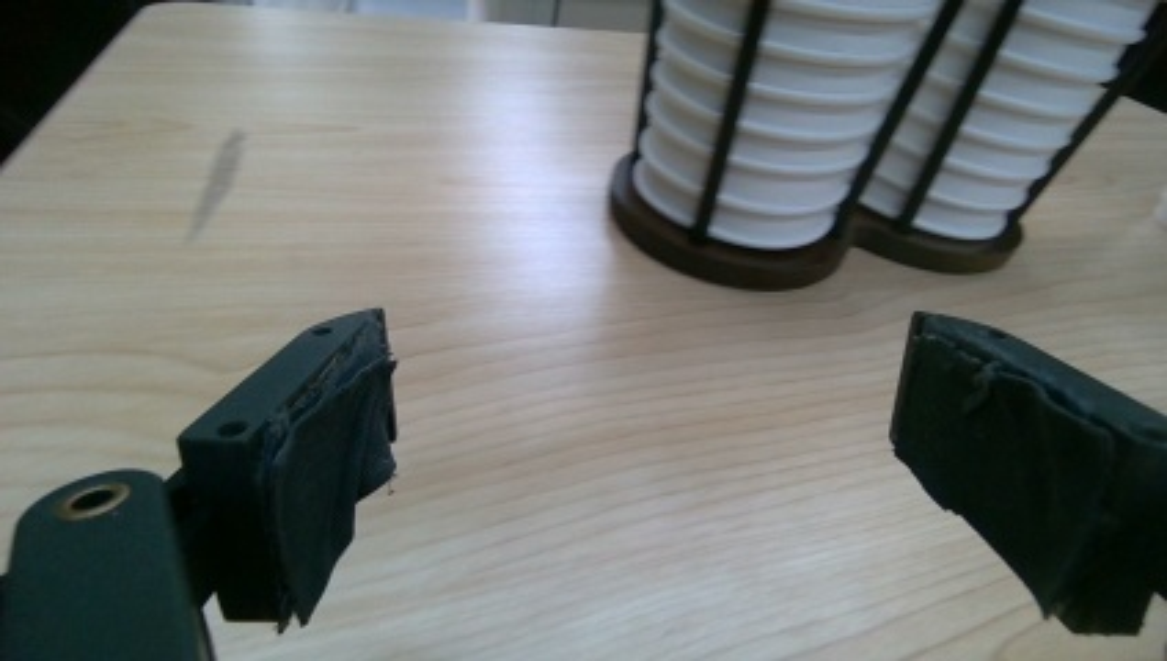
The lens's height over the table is 5.1 inches.
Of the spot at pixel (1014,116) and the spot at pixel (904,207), the spot at pixel (1014,116) is higher.
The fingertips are 2.1 inches off the table.
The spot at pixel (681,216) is 0.7 inches above the table.
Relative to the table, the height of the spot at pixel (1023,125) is 2.5 inches.
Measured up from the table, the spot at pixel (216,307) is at 0.0 inches.
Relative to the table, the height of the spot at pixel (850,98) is 2.9 inches.
